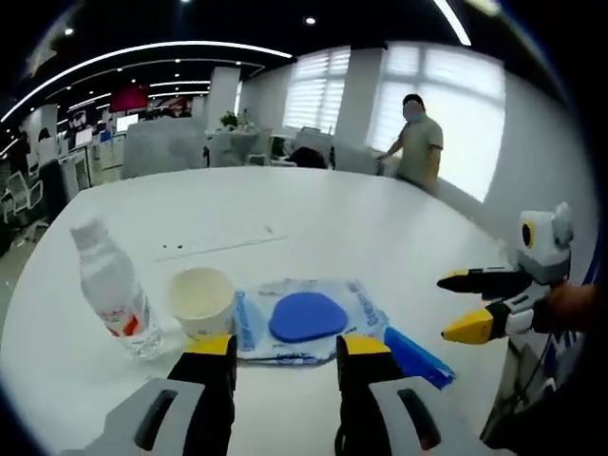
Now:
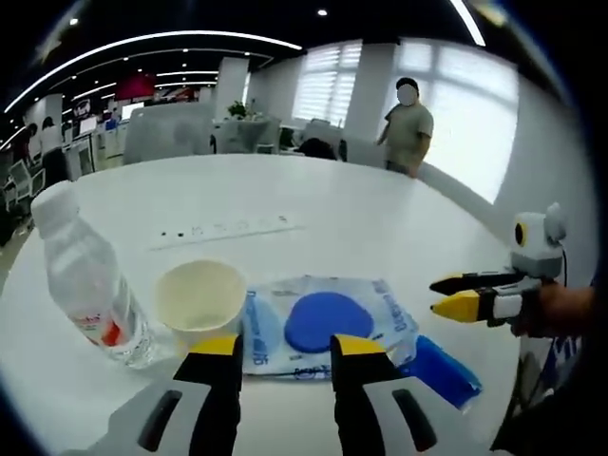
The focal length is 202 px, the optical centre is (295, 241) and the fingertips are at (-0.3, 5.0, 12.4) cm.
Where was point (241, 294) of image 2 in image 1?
[231, 292]
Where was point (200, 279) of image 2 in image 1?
[199, 282]
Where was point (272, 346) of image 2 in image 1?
[258, 336]
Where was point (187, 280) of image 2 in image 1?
[188, 282]
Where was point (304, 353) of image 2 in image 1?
[286, 343]
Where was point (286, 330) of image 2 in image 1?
[270, 323]
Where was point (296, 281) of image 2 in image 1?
[278, 284]
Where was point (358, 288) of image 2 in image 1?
[334, 288]
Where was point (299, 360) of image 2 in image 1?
[281, 347]
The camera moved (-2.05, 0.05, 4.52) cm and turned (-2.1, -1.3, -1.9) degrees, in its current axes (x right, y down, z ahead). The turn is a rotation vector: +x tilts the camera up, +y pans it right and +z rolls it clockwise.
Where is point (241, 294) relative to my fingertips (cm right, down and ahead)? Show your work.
In image 1: (231, 292)
Lens distortion: small
With the camera's turn undone = (231, 292) rotated by (2.1, 1.3, 1.9) degrees = (235, 282)
Disparity in y = 282 - 294 = -12 px
Pixels from centre = 282 - 241 = 41 px
Depth = (focal length · move down - pixels from centre · move ahead) / disparity = (202 · 0.05 - 41 · 4.52) / (-12) = (10.1 - 185.32) / (-12) = -175.22 / (-12) = 14.6 cm
Right of the camera ≈ -4.1 cm
Down from the camera ≈ 4.0 cm
From the fingertips = (right, down, depth) - fingertips = (-4.1, 4.0, 14.6) - (-0.3, 5.0, 12.4) = (-3.8, -1.0, 2.2) cm
Is that point where the fingertips would close? no
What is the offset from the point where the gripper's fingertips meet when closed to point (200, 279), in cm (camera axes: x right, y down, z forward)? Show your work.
In image 1: (199, 282)
Lens distortion: small
With the camera's turn undone = (199, 282) rotated by (2.1, 1.3, 1.9) degrees = (204, 271)
Disparity in y = 271 - 279 = -8 px, too small to triangulate
Estimated depth ≈ 16.3 cm
Right of the camera ≈ -8.4 cm
Down from the camera ≈ 3.4 cm
From the fingertips = (right, down, depth) - fingertips = (-8.4, 3.4, 16.3) - (-0.3, 5.0, 12.4) = (-8.1, -1.6, 3.9) cm
Is that point where the fingertips would close? no
